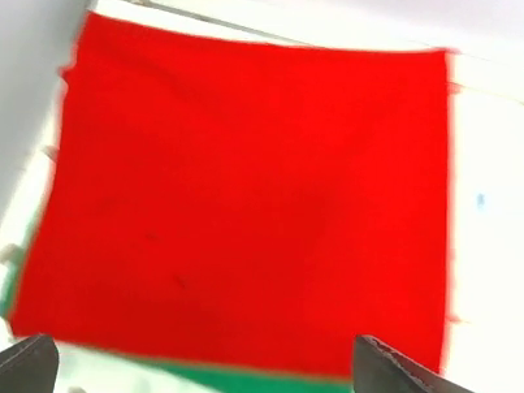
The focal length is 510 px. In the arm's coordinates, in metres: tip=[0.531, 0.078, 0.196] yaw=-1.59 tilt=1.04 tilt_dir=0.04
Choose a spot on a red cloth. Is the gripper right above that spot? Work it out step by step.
Red cloth: at (245, 212)
Spot straight below the gripper: (234, 354)
Offset right in the picture ≈ 0.006 m
Offset up in the picture ≈ 0.087 m
Picture right, in the arm's axes = (cos(yaw), sin(yaw)) = (cos(-1.59), sin(-1.59)) = (-0.019, -1.000)
Picture up, in the arm's axes = (-sin(yaw), cos(yaw)) = (1.000, -0.019)
Move = offset right × picture right + offset up × picture up = 0.006 × (-0.019, -1.000) + 0.087 × (1.000, -0.019) = (0.087, -0.008) m
New position = tip + move = (0.531, 0.078) + (0.087, -0.008) = (0.618, 0.070) m
Length of the move = √(0.087² + (-0.008)²) = 0.087 m
Lined up (within 0.02 m)? 0.087 ≥ 0.02, so no
